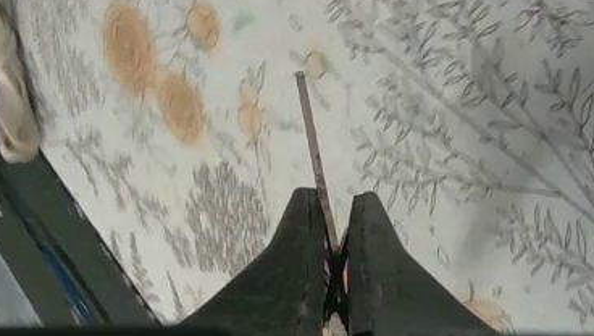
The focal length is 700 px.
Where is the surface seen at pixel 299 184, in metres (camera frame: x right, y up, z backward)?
(0.001, -0.005, -0.238)

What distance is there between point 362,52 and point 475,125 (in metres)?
0.042

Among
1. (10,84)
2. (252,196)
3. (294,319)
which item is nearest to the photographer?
(294,319)

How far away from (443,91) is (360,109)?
0.031 m

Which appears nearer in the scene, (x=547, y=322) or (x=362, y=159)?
(x=547, y=322)

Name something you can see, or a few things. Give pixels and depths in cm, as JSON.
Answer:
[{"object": "key blade", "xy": [312, 139], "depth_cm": 22.6}]

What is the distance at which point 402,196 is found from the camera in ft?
0.670

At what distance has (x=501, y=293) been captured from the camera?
0.615 ft

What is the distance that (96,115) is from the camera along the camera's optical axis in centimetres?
33.5

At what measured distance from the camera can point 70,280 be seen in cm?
41.2

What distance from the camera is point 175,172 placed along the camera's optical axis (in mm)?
295

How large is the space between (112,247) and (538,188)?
0.803ft

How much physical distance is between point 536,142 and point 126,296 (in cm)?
25.3

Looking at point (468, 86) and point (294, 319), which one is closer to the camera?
point (294, 319)

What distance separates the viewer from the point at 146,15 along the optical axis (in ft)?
0.916

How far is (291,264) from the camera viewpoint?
10.1 cm

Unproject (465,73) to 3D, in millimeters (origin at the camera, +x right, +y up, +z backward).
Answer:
(43, 24, -176)

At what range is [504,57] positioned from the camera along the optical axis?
6.54 inches
